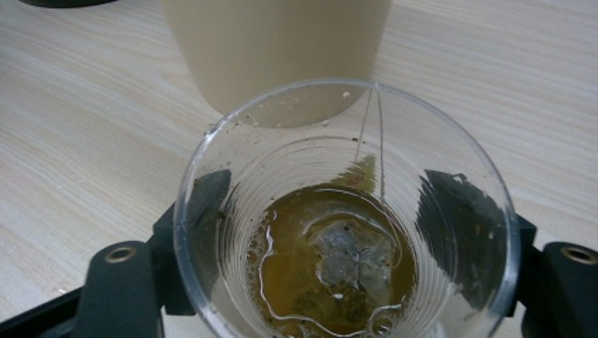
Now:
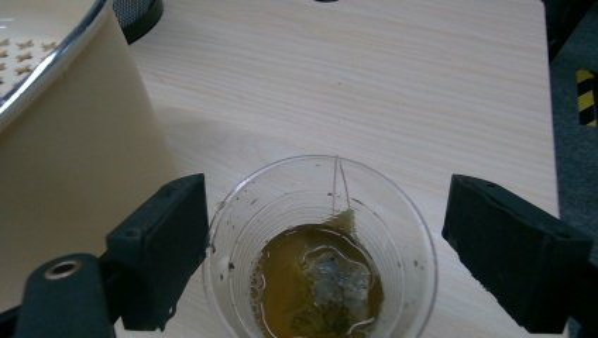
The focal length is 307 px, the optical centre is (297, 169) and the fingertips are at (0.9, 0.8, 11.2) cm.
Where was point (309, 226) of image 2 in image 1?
[324, 187]
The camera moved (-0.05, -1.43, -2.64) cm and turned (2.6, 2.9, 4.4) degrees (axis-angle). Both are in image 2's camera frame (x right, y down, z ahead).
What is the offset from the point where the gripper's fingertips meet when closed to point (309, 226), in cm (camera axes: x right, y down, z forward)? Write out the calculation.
In image 1: (324, 187)
Lens distortion: small
Corrected for the turn = (324, 187) rotated by (-2.6, -2.9, -4.4) degrees = (310, 199)
Shift in y = 199 - 226 = -27 px
Pixels from centre = 199 - 169 = 30 px
Depth = (focal length * move down - pixels from centre * move ahead) / shift = (307 * (-1.43) - 30 * (-2.64)) / (-27) = (-439.01 - (-79.2)) / (-27) = -359.81 / (-27) = 13.3 cm
Right of the camera = (x - centre x) * depth / focal length = (309 - 297) * 13.3 / 307 = 0.5 cm
Down from the camera = (y - centre y) * depth / focal length = (226 - 169) * 13.3 / 307 = 2.5 cm
Offset = (right, down, depth) - fingertips = (0.5, 2.5, 13.3) - (0.9, 0.8, 11.2) = (-0.4, 1.7, 2.1) cm
Would closing now pinch that exact spot? no
